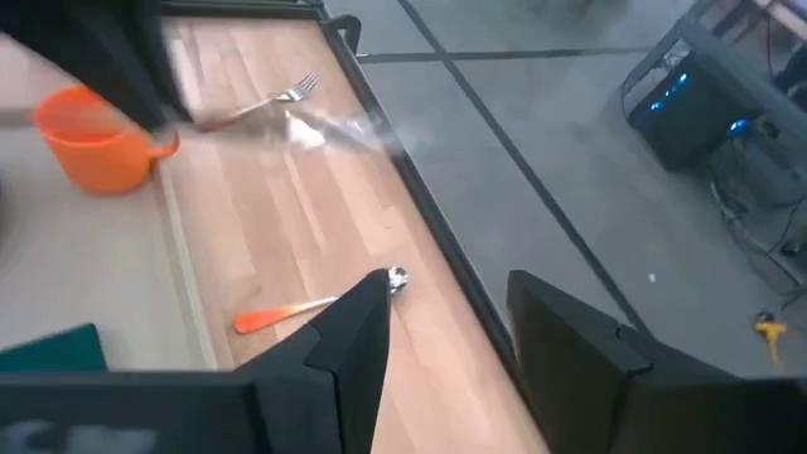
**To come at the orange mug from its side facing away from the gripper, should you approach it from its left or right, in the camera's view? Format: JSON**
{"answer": "left"}

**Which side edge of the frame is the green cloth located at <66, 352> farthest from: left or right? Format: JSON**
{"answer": "right"}

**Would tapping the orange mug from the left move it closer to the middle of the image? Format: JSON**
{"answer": "yes"}

